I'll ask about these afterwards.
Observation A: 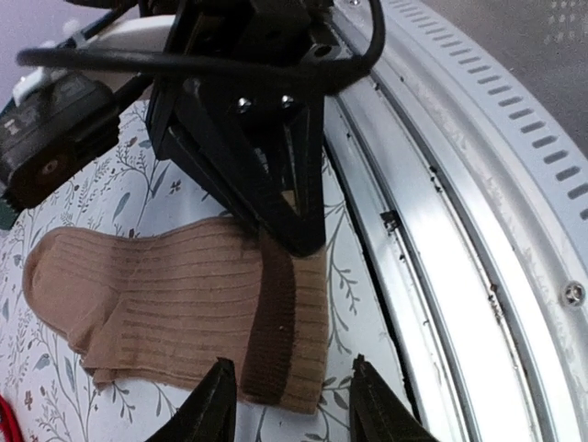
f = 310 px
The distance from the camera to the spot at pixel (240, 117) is 11 cm.
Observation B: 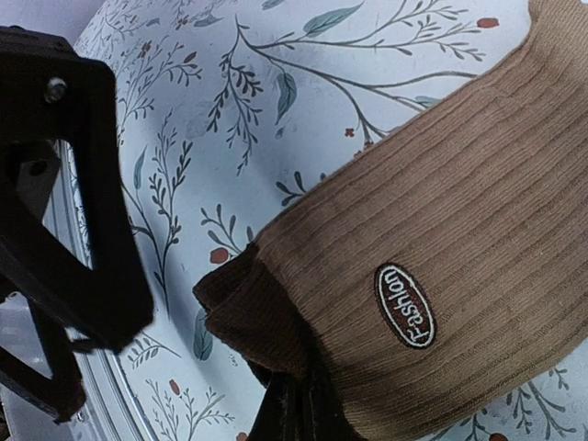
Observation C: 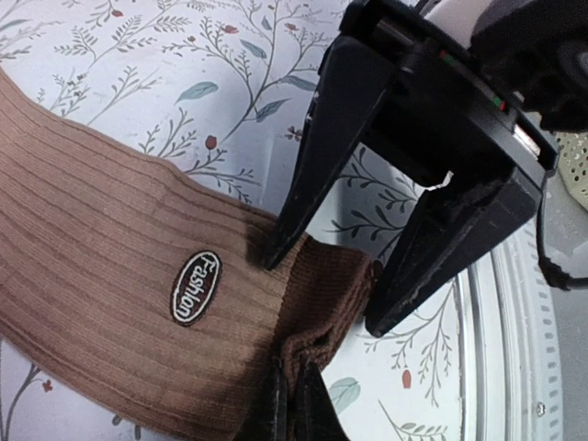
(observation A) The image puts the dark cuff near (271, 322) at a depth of 12 cm.
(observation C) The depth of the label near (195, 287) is 10 cm.
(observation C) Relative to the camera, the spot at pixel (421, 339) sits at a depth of 13 cm.
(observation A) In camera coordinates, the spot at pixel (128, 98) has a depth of 11 cm.
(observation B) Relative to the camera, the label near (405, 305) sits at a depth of 8 cm.
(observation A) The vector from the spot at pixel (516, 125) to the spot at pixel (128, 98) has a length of 19 cm.
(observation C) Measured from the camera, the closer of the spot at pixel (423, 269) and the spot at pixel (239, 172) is the spot at pixel (423, 269).
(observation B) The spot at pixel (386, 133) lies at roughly 10 cm from the camera.
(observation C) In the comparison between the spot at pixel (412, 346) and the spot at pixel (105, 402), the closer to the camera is the spot at pixel (105, 402).
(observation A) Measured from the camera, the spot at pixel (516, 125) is 13 cm away.
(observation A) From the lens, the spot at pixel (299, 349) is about 11 cm away.
